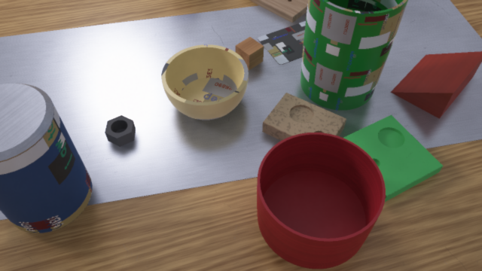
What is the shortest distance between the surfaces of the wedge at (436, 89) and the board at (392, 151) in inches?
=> Around 1.5 inches.
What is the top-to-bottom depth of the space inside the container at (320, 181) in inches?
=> Around 2.1 inches.
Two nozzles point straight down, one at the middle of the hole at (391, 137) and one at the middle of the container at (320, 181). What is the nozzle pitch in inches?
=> Around 4.4 inches.
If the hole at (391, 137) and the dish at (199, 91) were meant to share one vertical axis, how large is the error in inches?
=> Around 7.5 inches.
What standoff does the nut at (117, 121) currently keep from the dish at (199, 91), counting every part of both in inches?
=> Around 1.6 inches.
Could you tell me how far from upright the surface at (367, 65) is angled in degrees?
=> Around 2 deg.
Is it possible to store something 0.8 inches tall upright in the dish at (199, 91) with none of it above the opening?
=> Yes.
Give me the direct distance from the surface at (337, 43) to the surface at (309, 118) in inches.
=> Around 3.2 inches.
